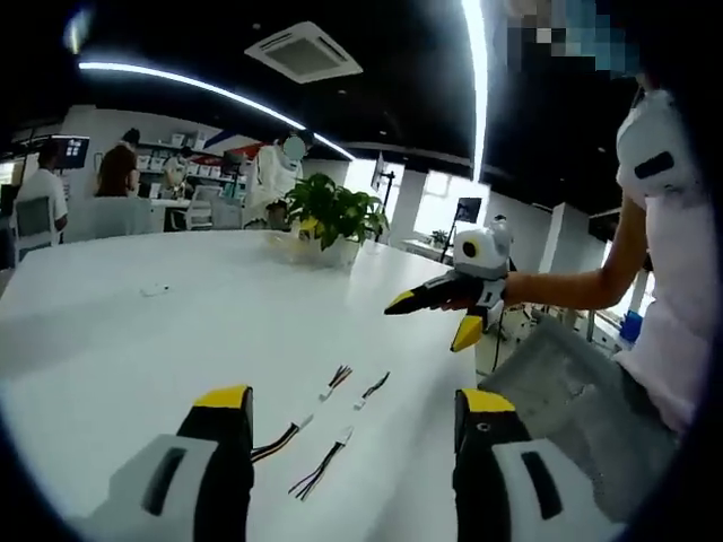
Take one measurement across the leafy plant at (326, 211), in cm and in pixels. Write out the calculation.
True size ≈ 25.0 cm
Opposite edges: (300, 221), (371, 196)
Size in the image = √((371 − 300)² + (221 − 196)²) = 75 px
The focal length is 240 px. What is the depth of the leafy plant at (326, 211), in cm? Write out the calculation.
Distance from the camera = focal length × true size ÷ size in the image = 240 × 25.0 ÷ 75 = 80.0 cm
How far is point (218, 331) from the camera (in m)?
0.316
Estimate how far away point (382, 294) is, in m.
0.701
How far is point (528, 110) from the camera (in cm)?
176.4
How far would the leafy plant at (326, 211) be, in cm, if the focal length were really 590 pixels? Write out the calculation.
Distance from the camera = focal length × true size ÷ size in the image = 590 × 25.0 ÷ 75 = 196.7 cm
